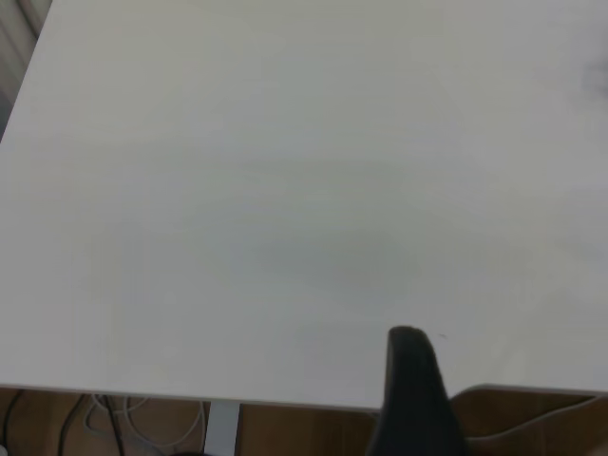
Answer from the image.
| far object the spot at (x=9, y=76) vs the spot at (x=587, y=270) | The spot at (x=9, y=76) |
| the spot at (x=91, y=429) depth (from camera) | 1.26m |
| the spot at (x=22, y=295) distance from viewpoint | 0.49m |
| the spot at (x=517, y=190) distance to camera | 0.53m |
| proximity winner the spot at (x=396, y=267) vs the spot at (x=236, y=46) | The spot at (x=396, y=267) |
| the spot at (x=22, y=295) to the spot at (x=396, y=267) dist | 0.32m |
